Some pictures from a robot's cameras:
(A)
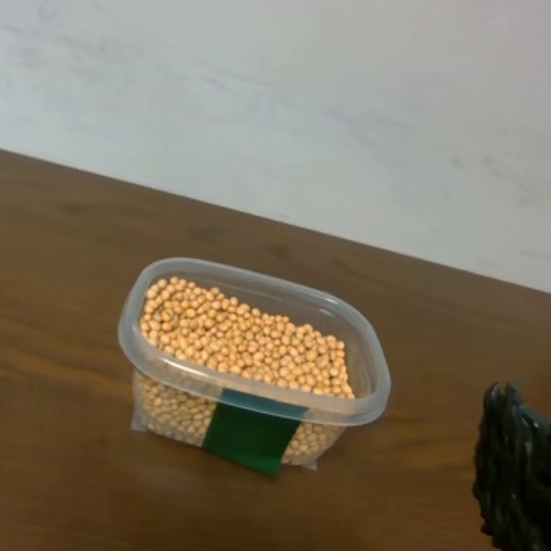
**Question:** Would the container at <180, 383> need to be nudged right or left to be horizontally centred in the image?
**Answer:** right

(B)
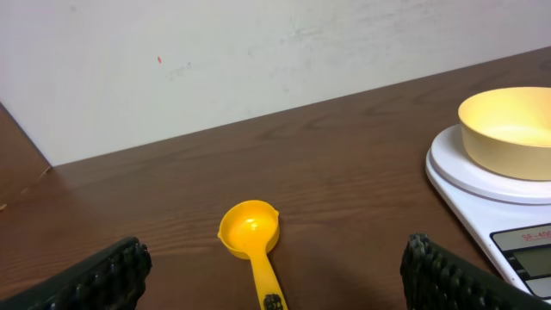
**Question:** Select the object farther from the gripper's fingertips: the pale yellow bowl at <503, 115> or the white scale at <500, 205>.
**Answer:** pale yellow bowl

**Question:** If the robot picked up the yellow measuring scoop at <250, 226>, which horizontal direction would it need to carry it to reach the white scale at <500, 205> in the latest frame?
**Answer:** right

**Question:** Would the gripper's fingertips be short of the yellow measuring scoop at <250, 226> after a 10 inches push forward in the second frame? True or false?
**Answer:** False.

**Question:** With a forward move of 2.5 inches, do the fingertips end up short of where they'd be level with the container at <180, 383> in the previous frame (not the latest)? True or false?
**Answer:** True.

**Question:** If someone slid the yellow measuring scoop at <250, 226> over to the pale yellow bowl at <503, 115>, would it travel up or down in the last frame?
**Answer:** up

